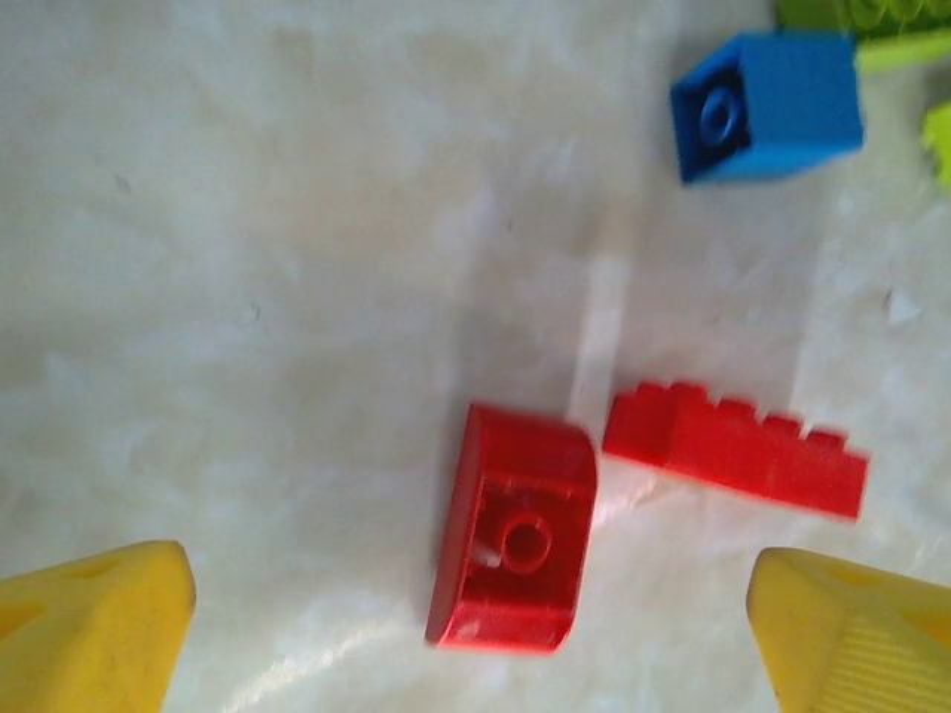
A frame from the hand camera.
Along the gripper's pointing direction, would the blue brick near (766, 107) lie beyond a 200 millimeters advance?
(A) Yes
(B) No
(B)
Please state the horizontal and vertical adjustment that aligns the gripper's axis with the blue brick near (766, 107).
(A) right: 79 millimeters / up: 65 millimeters
(B) right: 79 millimeters / down: 65 millimeters
(C) left: 79 millimeters / up: 65 millimeters
(D) left: 79 millimeters / down: 65 millimeters
(A)
how far is the longer red brick near (736, 450) away from the gripper tips
(A) 247 millimeters
(B) 147 millimeters
(C) 416 millimeters
(D) 88 millimeters
(D)
After going 70 millimeters forward, am I still short of the overturned red brick near (513, 531)?
(A) Yes
(B) No
(B)
Gripper aimed at the overturned red brick near (513, 531), within 21 millimeters?
(A) No
(B) Yes
(A)
